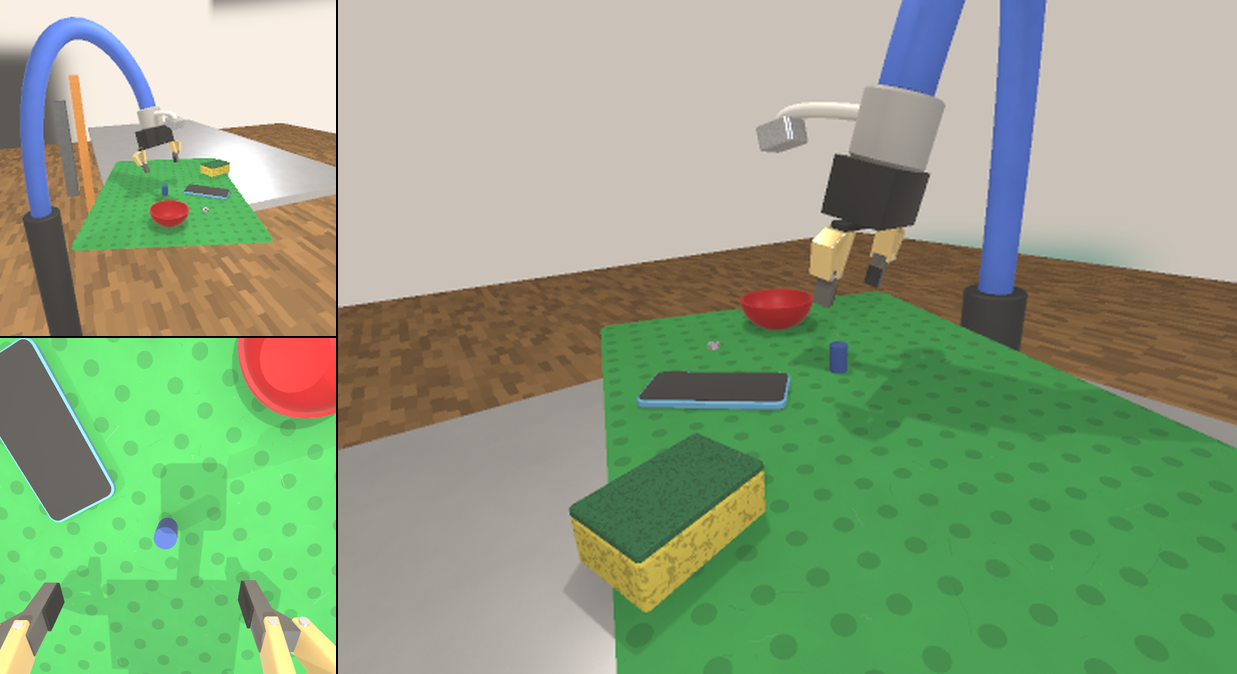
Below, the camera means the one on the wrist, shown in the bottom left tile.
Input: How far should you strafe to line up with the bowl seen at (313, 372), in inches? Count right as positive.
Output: 4.8
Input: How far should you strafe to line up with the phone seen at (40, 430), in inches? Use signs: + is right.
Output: -3.7
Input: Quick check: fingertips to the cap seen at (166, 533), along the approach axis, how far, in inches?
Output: 2.3
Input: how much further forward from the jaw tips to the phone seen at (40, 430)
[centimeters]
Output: 10.7
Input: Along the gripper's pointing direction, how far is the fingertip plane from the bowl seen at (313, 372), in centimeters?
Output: 10.6
